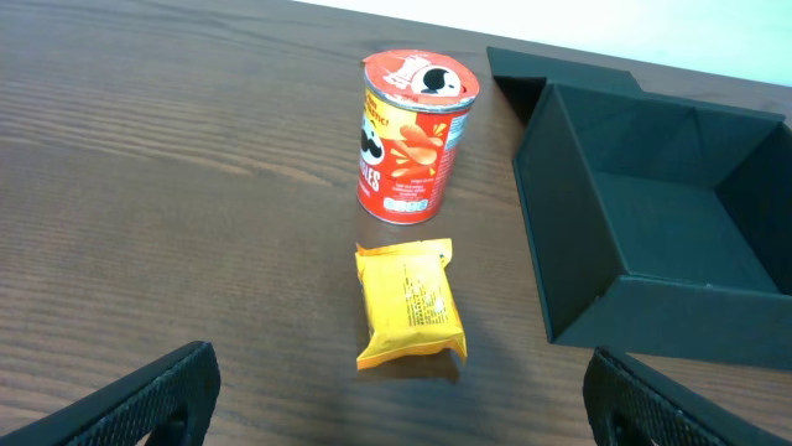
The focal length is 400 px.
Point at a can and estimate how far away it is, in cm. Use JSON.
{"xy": [422, 86], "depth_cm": 24.0}
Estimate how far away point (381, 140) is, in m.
0.25
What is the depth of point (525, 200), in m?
0.33
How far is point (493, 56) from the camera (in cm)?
51.4
